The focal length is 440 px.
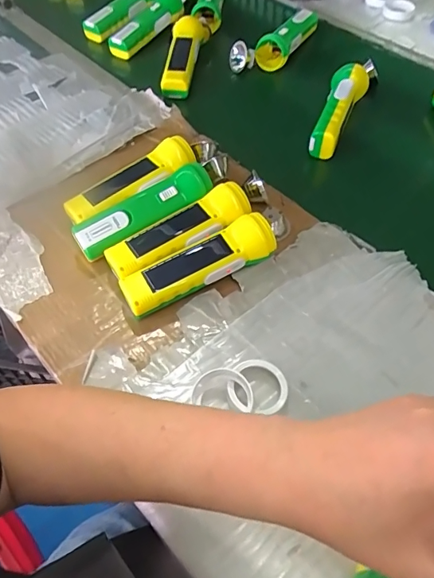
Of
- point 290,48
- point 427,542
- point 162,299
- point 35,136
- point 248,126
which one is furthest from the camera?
point 248,126

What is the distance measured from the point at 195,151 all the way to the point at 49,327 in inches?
11.22

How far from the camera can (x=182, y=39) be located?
714mm

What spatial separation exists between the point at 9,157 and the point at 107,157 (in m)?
0.146

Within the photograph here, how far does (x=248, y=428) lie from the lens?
24.6 cm

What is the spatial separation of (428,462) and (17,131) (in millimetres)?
655

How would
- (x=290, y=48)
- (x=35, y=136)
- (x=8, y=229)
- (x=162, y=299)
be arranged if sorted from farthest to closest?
1. (x=290, y=48)
2. (x=35, y=136)
3. (x=8, y=229)
4. (x=162, y=299)

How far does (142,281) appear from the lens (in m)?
0.433

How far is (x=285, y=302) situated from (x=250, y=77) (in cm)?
46.4

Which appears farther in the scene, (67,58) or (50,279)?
(67,58)

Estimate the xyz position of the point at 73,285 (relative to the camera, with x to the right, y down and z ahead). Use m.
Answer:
(-0.153, -0.003, 0.465)

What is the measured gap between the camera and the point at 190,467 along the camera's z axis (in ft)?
0.778

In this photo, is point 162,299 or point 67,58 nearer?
point 162,299

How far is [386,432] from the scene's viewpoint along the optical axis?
0.211 meters

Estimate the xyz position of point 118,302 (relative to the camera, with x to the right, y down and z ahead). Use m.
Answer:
(-0.104, 0.014, 0.458)

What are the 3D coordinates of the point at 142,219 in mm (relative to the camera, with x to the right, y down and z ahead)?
(-81, -75, 477)

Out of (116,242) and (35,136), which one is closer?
(116,242)

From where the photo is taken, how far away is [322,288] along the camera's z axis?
18.31 inches

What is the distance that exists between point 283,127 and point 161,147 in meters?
0.346

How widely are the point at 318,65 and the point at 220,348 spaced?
23.86 inches

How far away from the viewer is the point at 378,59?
76.4 cm

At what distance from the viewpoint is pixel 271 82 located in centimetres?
75.4

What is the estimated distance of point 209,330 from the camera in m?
0.437
